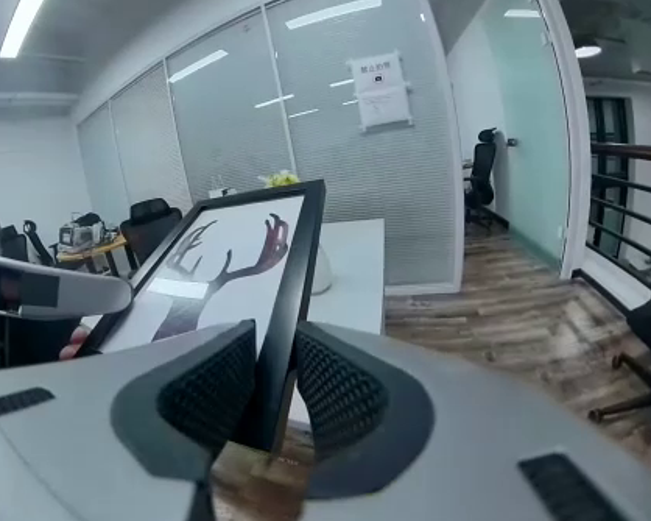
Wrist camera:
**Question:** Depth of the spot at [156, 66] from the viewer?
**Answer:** 57.0 in

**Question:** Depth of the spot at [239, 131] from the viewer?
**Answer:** 63.4 in

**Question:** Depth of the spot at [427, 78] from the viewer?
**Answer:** 48.4 in

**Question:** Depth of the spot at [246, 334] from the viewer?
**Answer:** 3.9 in

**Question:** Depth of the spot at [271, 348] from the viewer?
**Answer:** 4.6 in

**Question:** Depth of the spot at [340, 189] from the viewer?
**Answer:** 65.6 in

